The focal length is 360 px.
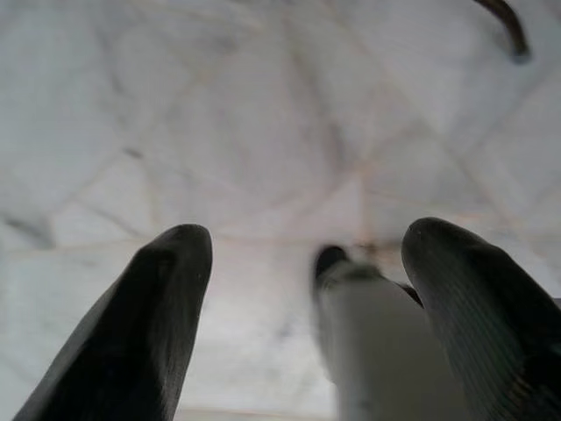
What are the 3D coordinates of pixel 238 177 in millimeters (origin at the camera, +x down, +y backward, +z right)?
(-56, -628, -80)

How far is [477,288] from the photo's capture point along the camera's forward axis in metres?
0.068

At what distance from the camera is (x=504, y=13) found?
0.590 meters

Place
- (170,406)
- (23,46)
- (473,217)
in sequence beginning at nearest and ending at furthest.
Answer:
(170,406), (473,217), (23,46)

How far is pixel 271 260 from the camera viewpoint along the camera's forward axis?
2.065 ft

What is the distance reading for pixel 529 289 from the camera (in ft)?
0.210

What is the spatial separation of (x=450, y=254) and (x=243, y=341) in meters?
0.610

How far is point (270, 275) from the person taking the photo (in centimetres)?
63.0

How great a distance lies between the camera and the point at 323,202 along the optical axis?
62.6 cm

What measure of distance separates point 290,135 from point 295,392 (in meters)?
0.457

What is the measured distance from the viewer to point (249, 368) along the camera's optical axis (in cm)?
63.5

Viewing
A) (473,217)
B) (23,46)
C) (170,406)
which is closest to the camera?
(170,406)

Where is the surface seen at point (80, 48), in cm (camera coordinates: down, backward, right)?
(-37.2, -81.6, -47.1)

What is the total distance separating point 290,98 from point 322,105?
57mm

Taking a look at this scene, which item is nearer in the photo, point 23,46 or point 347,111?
point 347,111

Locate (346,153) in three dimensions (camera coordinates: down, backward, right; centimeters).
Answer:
(-9.7, -62.5, 11.0)

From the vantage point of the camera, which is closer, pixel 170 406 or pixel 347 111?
pixel 170 406

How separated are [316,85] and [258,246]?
30.2cm

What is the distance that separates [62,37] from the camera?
82.8 cm

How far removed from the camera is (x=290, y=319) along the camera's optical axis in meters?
0.630

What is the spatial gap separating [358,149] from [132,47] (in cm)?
55.0
